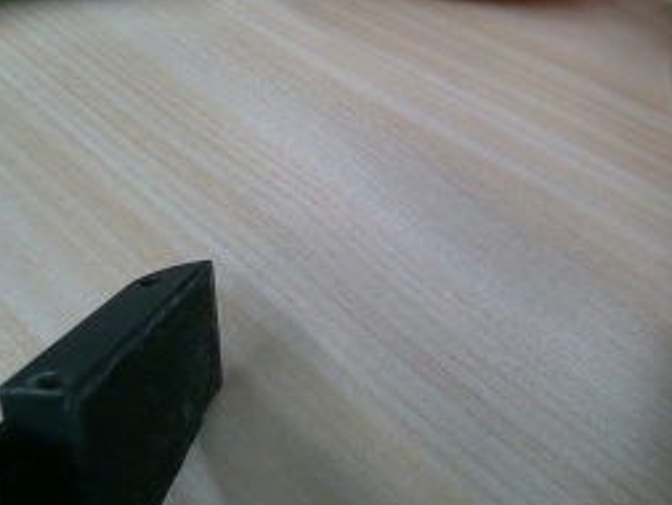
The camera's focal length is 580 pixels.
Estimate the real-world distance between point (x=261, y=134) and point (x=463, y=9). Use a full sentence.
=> The segment joining point (x=261, y=134) and point (x=463, y=9) has a length of 6.0 centimetres.
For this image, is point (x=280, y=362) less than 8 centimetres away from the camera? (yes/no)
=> No.
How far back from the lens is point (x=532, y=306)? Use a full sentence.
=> From the viewpoint of this photo, point (x=532, y=306) is 10.3 centimetres away.
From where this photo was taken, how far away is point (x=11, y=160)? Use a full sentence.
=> The distance from the camera to point (x=11, y=160) is 13.3 centimetres.
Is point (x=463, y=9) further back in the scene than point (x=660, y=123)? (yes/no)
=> Yes.
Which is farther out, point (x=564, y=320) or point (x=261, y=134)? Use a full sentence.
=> Seen from the camera, of point (x=564, y=320) and point (x=261, y=134) the further one is point (x=261, y=134).
